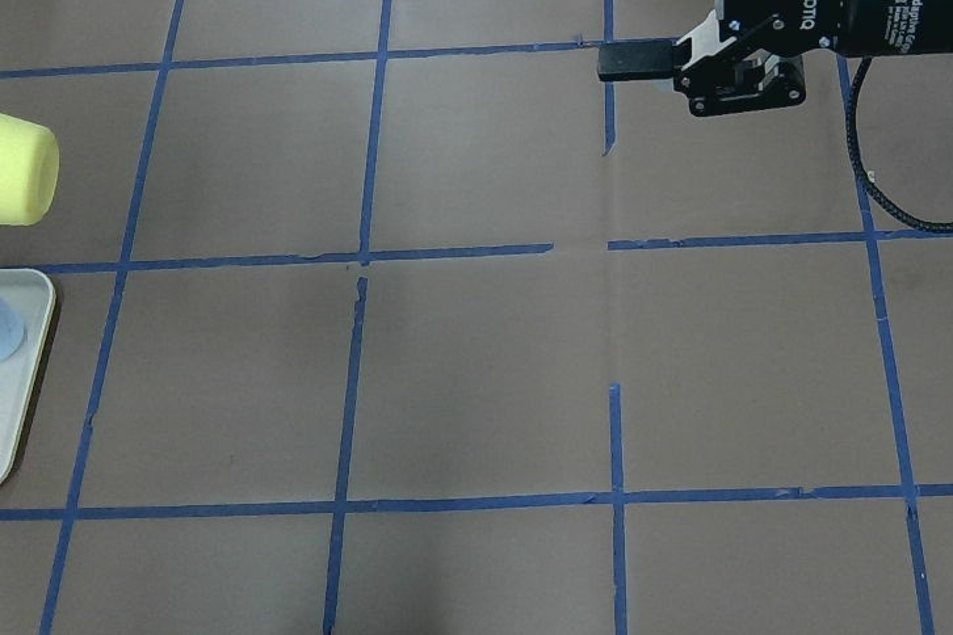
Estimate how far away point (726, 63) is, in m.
0.44
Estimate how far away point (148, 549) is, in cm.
79.0
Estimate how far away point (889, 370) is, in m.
0.82
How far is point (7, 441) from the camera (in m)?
0.83
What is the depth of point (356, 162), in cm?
93.9
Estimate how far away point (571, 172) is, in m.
0.92
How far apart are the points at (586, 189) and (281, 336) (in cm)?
32.4
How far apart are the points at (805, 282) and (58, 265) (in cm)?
73.0
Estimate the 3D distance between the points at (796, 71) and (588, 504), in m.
0.46
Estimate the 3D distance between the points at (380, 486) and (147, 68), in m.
0.54
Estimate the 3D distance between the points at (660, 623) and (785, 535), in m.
0.13
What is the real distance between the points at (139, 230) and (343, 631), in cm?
44.8
